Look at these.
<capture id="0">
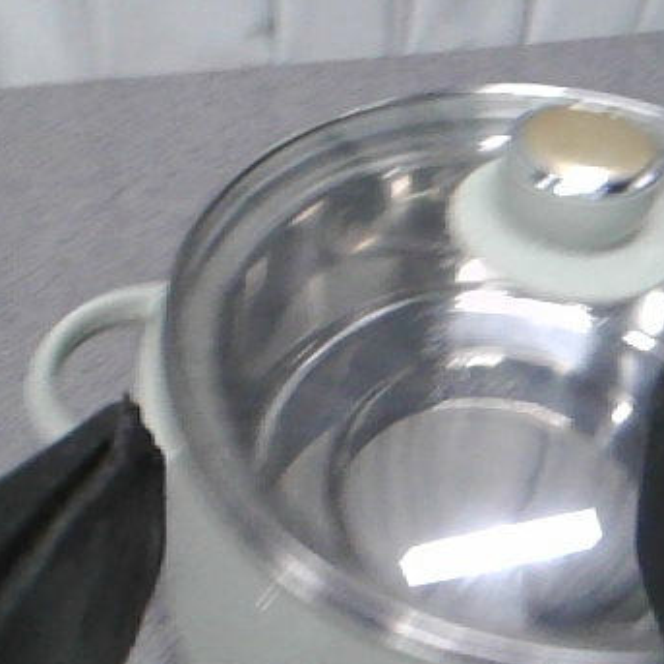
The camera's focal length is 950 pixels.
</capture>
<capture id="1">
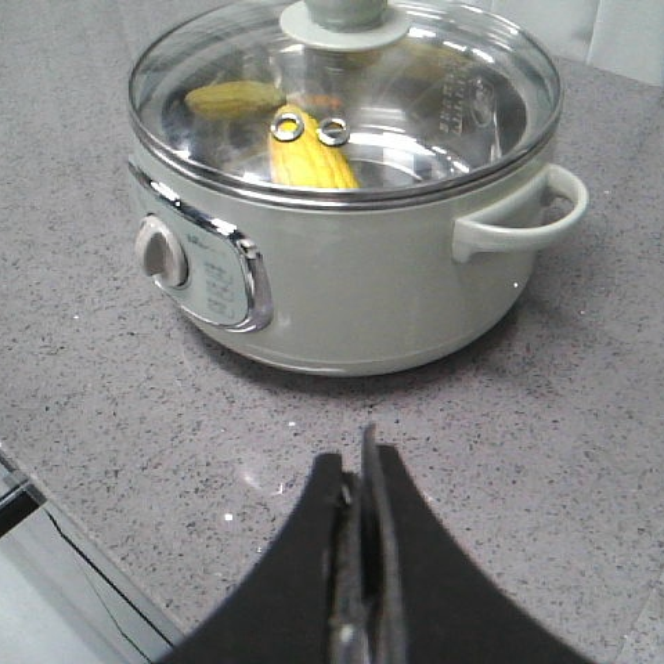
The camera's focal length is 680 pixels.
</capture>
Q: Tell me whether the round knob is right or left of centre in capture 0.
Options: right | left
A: right
